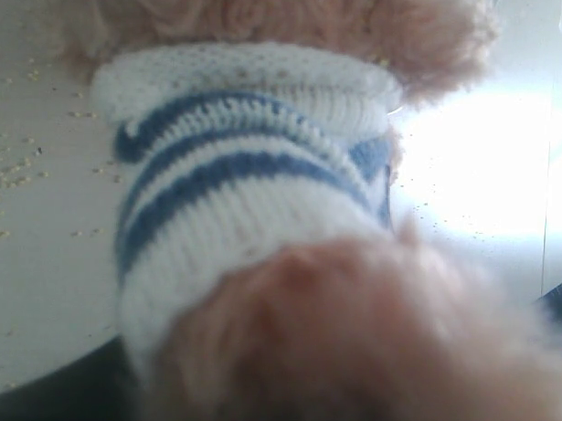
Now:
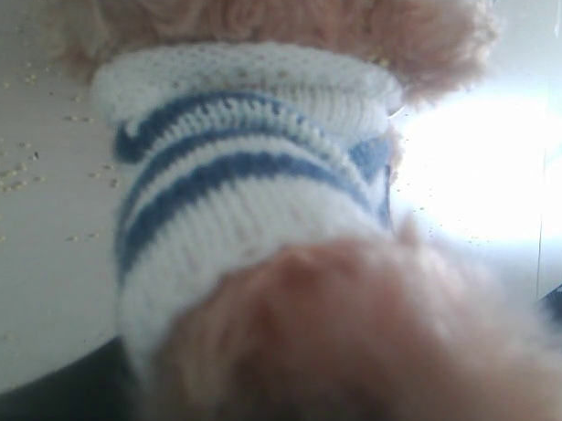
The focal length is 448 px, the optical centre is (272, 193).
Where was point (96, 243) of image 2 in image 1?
[100, 238]
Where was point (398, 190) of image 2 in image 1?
[402, 186]
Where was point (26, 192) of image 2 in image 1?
[30, 187]
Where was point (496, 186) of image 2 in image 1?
[500, 182]
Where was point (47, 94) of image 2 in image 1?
[50, 90]
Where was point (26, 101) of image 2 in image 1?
[28, 97]
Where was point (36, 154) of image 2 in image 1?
[39, 150]
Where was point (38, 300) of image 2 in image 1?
[43, 296]
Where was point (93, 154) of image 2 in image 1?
[96, 150]
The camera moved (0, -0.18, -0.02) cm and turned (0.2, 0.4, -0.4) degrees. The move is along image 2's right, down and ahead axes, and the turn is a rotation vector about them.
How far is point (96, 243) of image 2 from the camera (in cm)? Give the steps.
Same point in image 1: (100, 238)
Lens distortion: small
Without the rotation = (100, 238) rotated by (-0.2, -0.4, 0.4) degrees = (96, 238)
Shift in y = 238 − 243 = -5 px, too small to triangulate
Depth ≈ 20.9 cm
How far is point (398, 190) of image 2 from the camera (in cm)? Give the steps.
Same point in image 1: (402, 186)
Lens distortion: small
Without the rotation = (402, 186) rotated by (-0.2, -0.4, 0.4) degrees = (399, 188)
Shift in y = 188 − 190 = -2 px, too small to triangulate
Depth ≈ 43.1 cm
